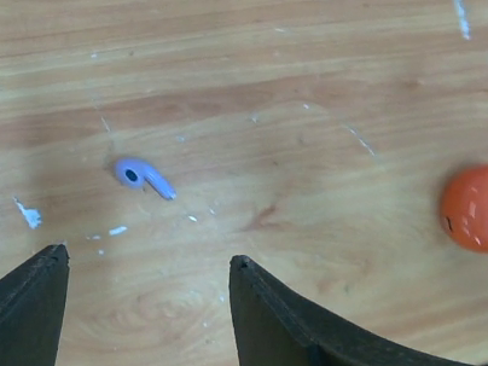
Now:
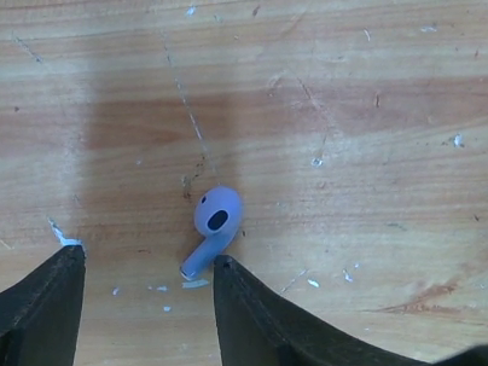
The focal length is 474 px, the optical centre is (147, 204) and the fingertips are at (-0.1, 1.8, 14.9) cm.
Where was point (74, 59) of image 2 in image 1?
[24, 88]
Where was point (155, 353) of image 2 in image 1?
[96, 289]
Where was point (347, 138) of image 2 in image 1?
[194, 122]
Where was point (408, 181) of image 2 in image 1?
[233, 145]
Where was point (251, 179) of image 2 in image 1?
[143, 153]
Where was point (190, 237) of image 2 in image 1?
[112, 197]
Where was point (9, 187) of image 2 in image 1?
out of view
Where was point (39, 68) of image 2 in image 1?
[1, 94]
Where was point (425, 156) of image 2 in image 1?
[239, 129]
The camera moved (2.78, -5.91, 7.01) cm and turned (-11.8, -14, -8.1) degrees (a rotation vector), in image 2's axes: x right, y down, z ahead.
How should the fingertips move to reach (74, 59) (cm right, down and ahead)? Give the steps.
In image 1: (24, 88)
Lens distortion: small
Corrected for the turn = (24, 88) rotated by (11.8, 14, 8.1) degrees = (163, -27)
Shift in x = 163 - 74 = 89 px
Pixels from centre = 163 - 147 = 16 px
Depth = (focal length * move right - pixels from centre * move ahead) / shift = (474 * 2.78 - 16 * 7.01) / 89 = (1317.72 - 112.16) / 89 = 1205.56 / 89 = 13.5 cm
Right of the camera = (x - centre x) * depth / focal length = (74 - 147) * 13.5 / 474 = -2.1 cm
Down from the camera = (y - centre y) * depth / focal length = (59 - 204) * 13.5 / 474 = -4.1 cm
Offset = (right, down, depth) - fingertips = (-2.1, -4.1, 13.5) - (-0.1, 1.8, 14.9) = (-2.0, -5.9, -1.4) cm
Between the fingers? no
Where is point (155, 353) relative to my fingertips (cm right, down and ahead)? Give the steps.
In image 1: (96, 289)
Lens distortion: small
Corrected for the turn = (96, 289) rotated by (11.8, 14, 8.1) degrees = (208, 191)
Shift in y = 191 - 353 = -162 px
Pixels from centre = 191 - 204 = -13 px
Depth = (focal length * move down - pixels from centre * move ahead) / shift = (474 * (-5.91) - (-13) * 7.01) / (-162) = (-2801.34 - (-91.13)) / (-162) = -2710.21 / (-162) = 16.7 cm
Right of the camera = (x - centre x) * depth / focal length = (155 - 147) * 16.7 / 474 = 0.3 cm
Down from the camera = (y - centre y) * depth / focal length = (353 - 204) * 16.7 / 474 = 5.2 cm
Offset = (right, down, depth) - fingertips = (0.3, 5.2, 16.7) - (-0.1, 1.8, 14.9) = (0.4, 3.4, 1.8) cm
Between the fingers? no
